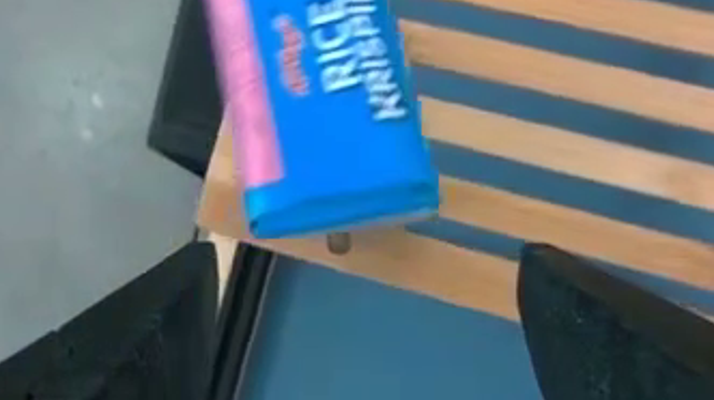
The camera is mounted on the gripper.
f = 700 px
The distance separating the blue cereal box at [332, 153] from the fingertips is 5.2 cm.
